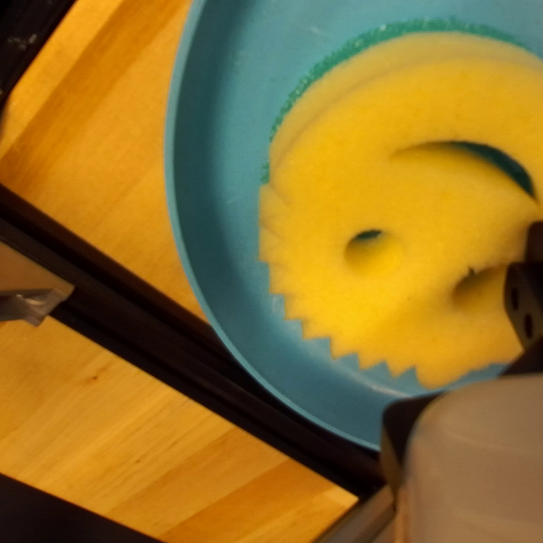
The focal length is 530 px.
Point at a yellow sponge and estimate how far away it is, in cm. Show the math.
Pixel: (397, 215)
Edge pixels: (330, 340), (525, 51)
Span in the image = √((525 − 330)² + (340 − 51)²) = 349 px
Real span ≈ 9.9 cm
Depth = focal length × real span ÷ span in the image = 530 × 9.9 ÷ 349 = 15.0 cm
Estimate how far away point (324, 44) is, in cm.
14.6
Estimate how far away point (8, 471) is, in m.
0.262
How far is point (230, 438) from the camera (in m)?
0.252
